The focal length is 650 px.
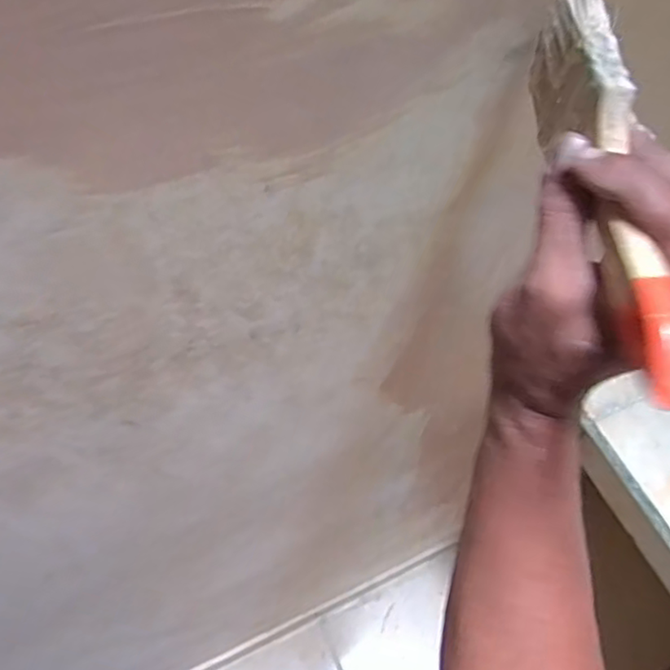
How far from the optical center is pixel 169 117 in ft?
0.931

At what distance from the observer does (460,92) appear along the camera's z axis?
13.63 inches

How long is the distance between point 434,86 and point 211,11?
13.0 centimetres

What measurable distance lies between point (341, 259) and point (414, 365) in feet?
0.674

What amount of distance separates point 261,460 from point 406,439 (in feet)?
0.672

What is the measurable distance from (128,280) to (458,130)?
0.203m

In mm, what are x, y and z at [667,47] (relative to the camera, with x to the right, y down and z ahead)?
(256, -222, 496)

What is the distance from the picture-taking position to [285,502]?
74.0 centimetres

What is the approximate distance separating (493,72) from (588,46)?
7.0cm

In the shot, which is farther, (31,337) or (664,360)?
(31,337)

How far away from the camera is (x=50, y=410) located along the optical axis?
15.99 inches

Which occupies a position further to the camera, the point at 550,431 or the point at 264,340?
the point at 264,340

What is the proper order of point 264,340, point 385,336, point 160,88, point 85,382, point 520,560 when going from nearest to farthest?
point 160,88 < point 520,560 < point 85,382 < point 264,340 < point 385,336

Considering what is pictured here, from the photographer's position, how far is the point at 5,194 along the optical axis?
0.277m

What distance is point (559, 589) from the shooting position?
13.17 inches

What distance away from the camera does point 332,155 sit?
344 mm

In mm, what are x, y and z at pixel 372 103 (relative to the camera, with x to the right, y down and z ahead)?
(19, -117, 328)

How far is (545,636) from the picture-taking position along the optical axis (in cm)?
33.5

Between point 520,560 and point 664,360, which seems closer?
point 664,360

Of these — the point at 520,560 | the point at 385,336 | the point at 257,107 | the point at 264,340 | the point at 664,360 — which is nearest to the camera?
the point at 664,360

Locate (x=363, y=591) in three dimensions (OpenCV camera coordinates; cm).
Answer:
(6.0, 53.1, 133.4)

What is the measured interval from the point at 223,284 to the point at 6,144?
0.486 ft

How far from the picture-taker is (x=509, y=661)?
1.096ft
